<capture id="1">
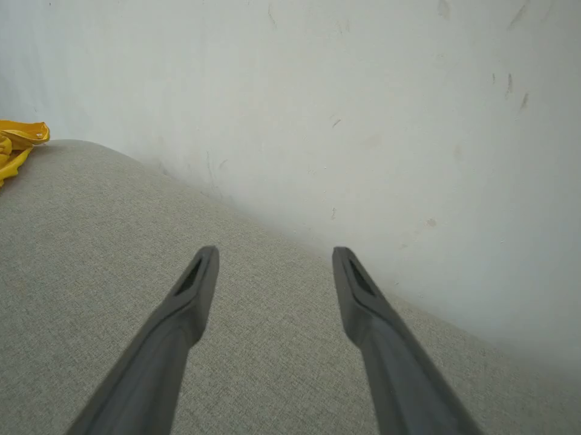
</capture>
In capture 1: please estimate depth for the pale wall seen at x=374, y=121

About 354 mm

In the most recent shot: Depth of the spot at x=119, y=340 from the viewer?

About 208 mm

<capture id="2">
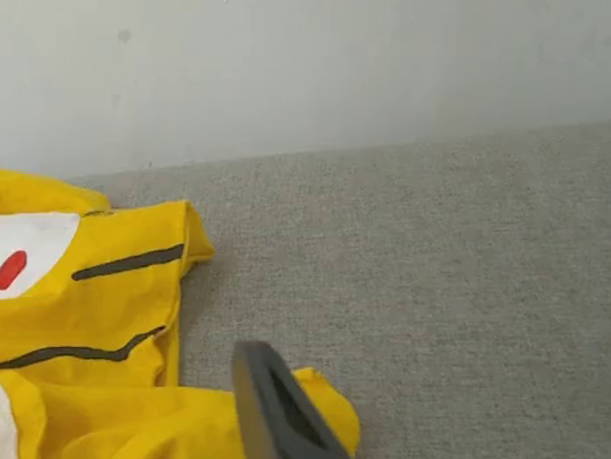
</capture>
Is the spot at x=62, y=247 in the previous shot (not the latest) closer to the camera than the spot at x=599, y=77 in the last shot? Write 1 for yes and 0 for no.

1

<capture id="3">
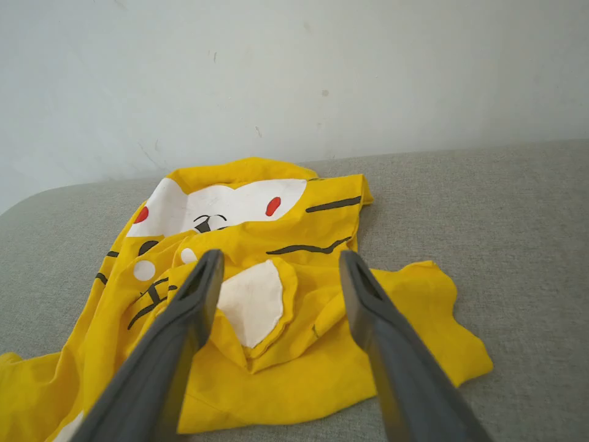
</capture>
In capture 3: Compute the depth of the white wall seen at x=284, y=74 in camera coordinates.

About 440 mm

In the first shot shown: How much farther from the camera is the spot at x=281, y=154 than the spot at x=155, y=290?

About 199 mm

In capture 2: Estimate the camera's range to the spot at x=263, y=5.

About 460 mm

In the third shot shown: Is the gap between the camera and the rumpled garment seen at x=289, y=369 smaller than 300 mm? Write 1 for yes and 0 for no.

1

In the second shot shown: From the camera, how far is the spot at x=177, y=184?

About 388 mm

